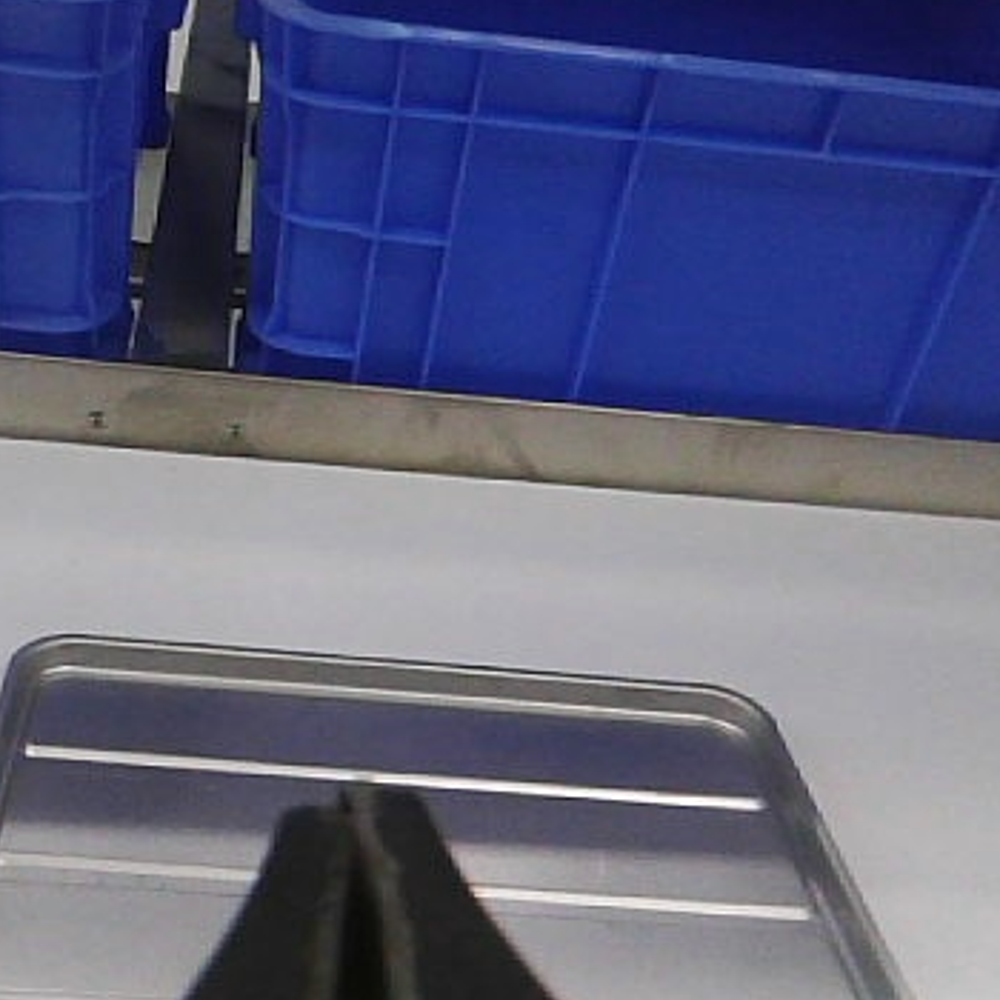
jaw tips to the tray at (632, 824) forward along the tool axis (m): 0.25
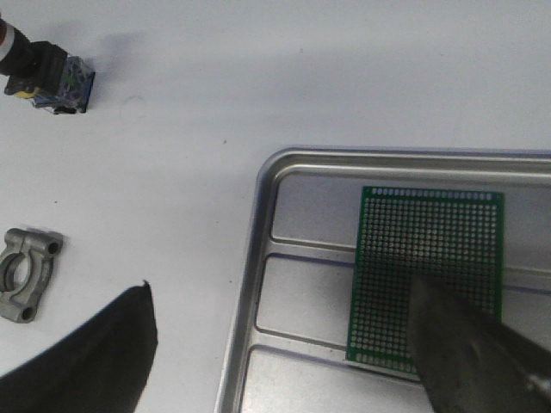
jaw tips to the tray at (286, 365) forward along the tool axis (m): 0.06
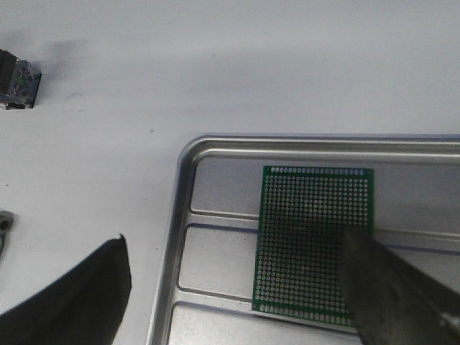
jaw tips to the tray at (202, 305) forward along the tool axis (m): 0.06
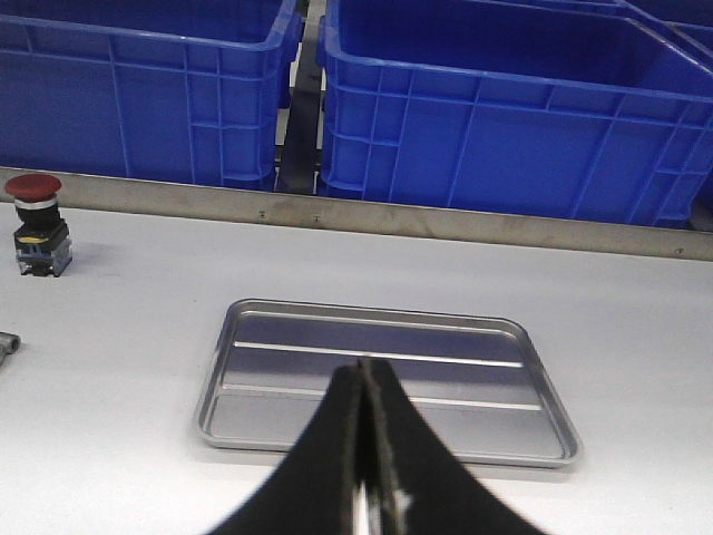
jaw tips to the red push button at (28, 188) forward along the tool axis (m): 0.31
